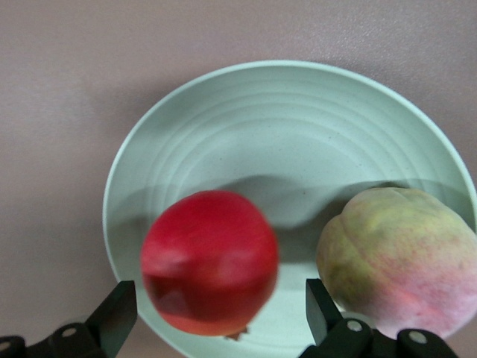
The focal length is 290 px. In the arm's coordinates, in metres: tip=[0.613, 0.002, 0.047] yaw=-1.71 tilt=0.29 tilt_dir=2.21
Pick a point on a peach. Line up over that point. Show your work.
Peach: pixel (398, 258)
Where the gripper would land: (221, 285)
Error right in the image ≈ 0.085 m
Error up in the image ≈ 0.035 m
Image right, in the arm's axes = (cos(yaw), sin(yaw)) = (cos(-1.71), sin(-1.71)) = (-0.139, -0.990)
Image up, in the arm's axes = (-sin(yaw), cos(yaw)) = (0.990, -0.139)
Move = error right × image right + error up × image up = 0.085 × (-0.139, -0.990) + 0.035 × (0.990, -0.139) = (0.023, -0.089) m
Goal = tip + move = (0.613, 0.002) + (0.023, -0.089) = (0.636, -0.087) m
Distance to move = √(0.023² + (-0.089)²) = 0.092 m
Lined up before the move (within 0.02 m)? 0.092 ≥ 0.02, so no
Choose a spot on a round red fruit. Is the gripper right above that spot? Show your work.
Round red fruit: pixel (211, 259)
Where the gripper would land: (221, 285)
Error right in the image ≈ 0.002 m
Error up in the image ≈ 0.031 m
Image right, in the arm's axes = (cos(yaw), sin(yaw)) = (cos(-1.71), sin(-1.71)) = (-0.139, -0.990)
Image up, in the arm's axes = (-sin(yaw), cos(yaw)) = (0.990, -0.139)
Move = error right × image right + error up × image up = 0.002 × (-0.139, -0.990) + 0.031 × (0.990, -0.139) = (0.030, -0.006) m
Goal = tip + move = (0.613, 0.002) + (0.030, -0.006) = (0.643, -0.004) m
Distance to move = √(0.030² + (-0.006)²) = 0.031 m
Lined up (within 0.02 m)? 0.031 ≥ 0.02, so no
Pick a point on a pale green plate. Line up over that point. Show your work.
Pale green plate: pixel (283, 127)
Where the gripper would land: (221, 285)
Error right in the image ≈ 0.029 m
Error up in the image ≈ 0.084 m
Image right, in the arm's axes = (cos(yaw), sin(yaw)) = (cos(-1.71), sin(-1.71)) = (-0.139, -0.990)
Image up, in the arm's axes = (-sin(yaw), cos(yaw)) = (0.990, -0.139)
Move = error right × image right + error up × image up = 0.029 × (-0.139, -0.990) + 0.084 × (0.990, -0.139) = (0.079, -0.040) m
Goal = tip + move = (0.613, 0.002) + (0.079, -0.040) = (0.692, -0.038) m
Distance to move = √(0.079² + (-0.040)²) = 0.089 m
Lined up before the move (within 0.02 m)? 0.089 ≥ 0.02, so no
